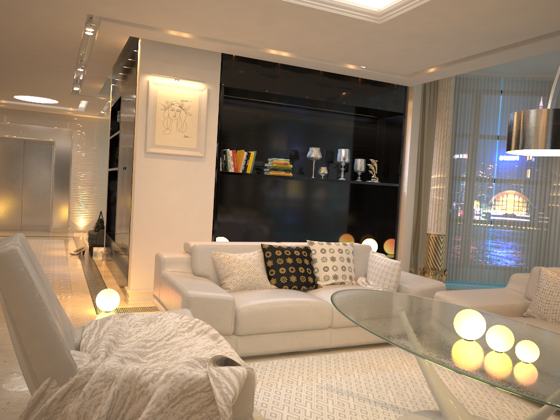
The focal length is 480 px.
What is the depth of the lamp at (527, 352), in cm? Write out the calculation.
Endpoints: (515, 350), (539, 350)
Physical size: about 10.3 cm
Size in pixels = 539 - 515 = 24 px
Distance from the camera = focal length * physical size / size in pixels = 480 * 10.3 / 24 = 206.0 cm
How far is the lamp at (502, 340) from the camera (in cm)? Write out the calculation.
Endpoints: (485, 338), (514, 338)
Physical size: about 12.7 cm
Size in pixels = 514 - 485 = 29 px
Distance from the camera = focal length * physical size / size in pixels = 480 * 12.7 / 29 = 210.2 cm
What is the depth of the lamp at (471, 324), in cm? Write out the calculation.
Endpoints: (453, 324), (486, 324)
Physical size: about 15.5 cm
Size in pixels = 486 - 453 = 33 px
Distance from the camera = focal length * physical size / size in pixels = 480 * 15.5 / 33 = 225.5 cm
